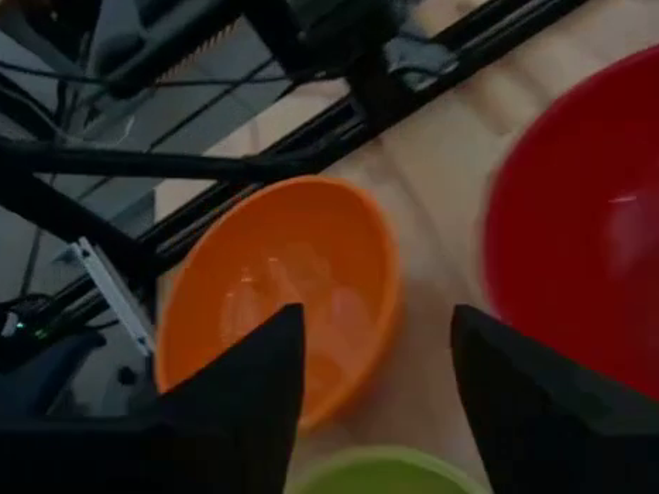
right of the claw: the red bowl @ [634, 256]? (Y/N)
Y
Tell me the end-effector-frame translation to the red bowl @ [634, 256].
right by 19.4 cm; down by 6.2 cm; forward by 19.1 cm
